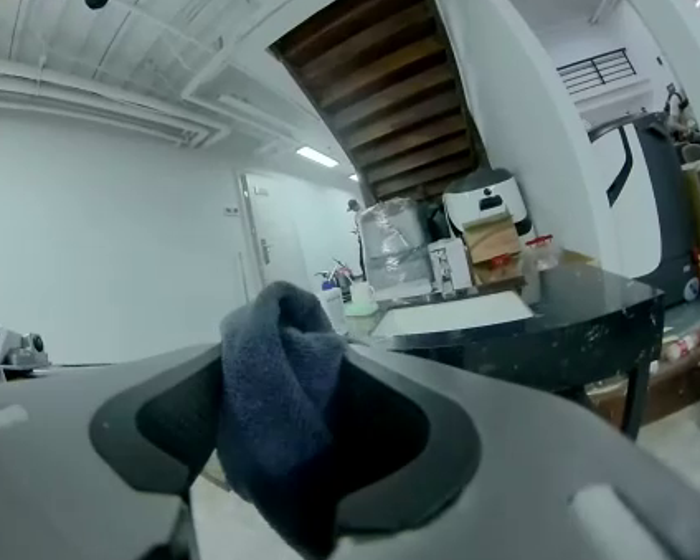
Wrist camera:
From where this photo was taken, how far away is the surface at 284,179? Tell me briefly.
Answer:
Roughly 3.52 m from the viewpoint.
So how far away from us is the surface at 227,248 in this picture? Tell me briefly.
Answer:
Approximately 2.41 m.
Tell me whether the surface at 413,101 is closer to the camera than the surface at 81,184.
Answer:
nope
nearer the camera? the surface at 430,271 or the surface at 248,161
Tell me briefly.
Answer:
The surface at 430,271 is in front.
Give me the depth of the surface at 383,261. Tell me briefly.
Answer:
The surface at 383,261 sits about 2.09 m away.
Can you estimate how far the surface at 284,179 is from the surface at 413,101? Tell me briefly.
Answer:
I get 2.27 m.
